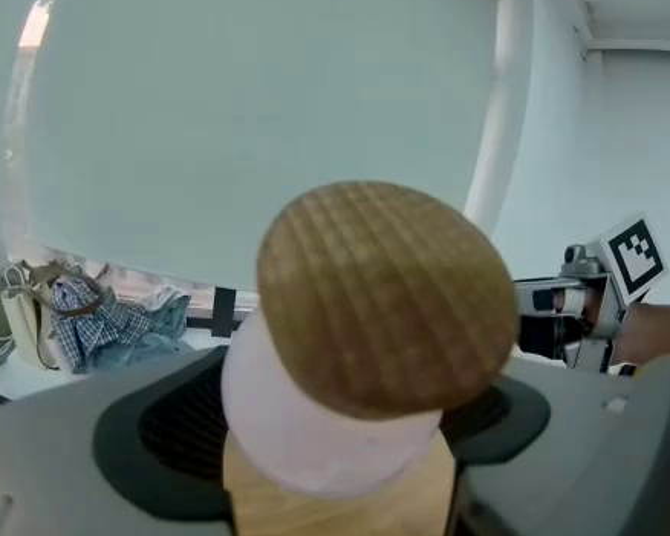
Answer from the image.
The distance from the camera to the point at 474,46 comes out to 638 mm.
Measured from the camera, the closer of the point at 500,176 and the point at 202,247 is the point at 202,247.
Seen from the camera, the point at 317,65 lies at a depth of 533 mm.
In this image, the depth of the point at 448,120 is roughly 748 mm.
